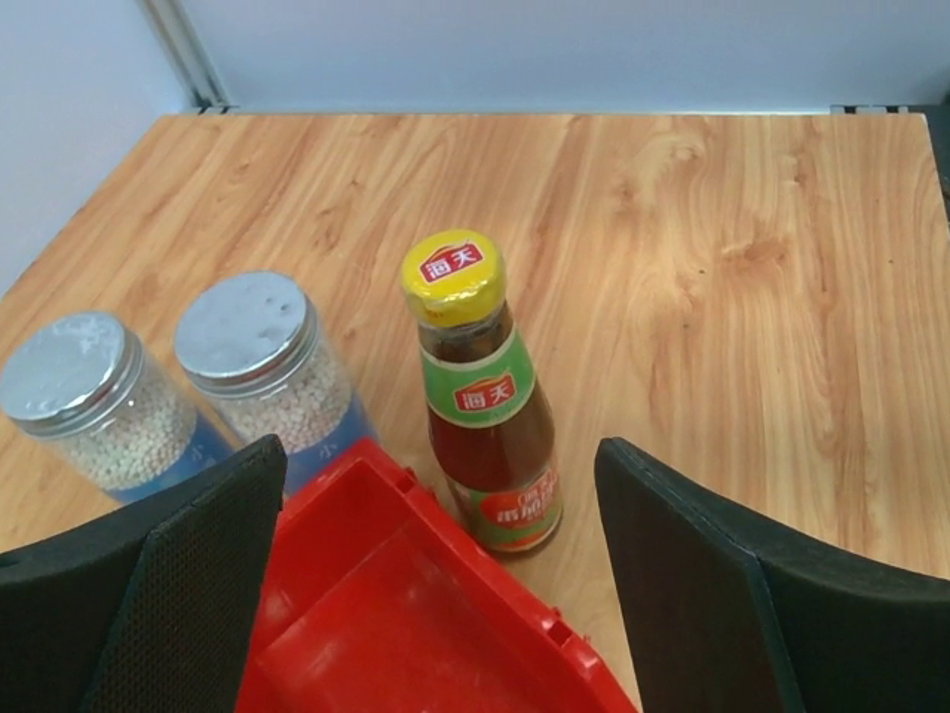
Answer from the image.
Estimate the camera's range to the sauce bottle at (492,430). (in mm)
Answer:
241
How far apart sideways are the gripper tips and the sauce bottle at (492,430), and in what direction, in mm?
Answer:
right 19
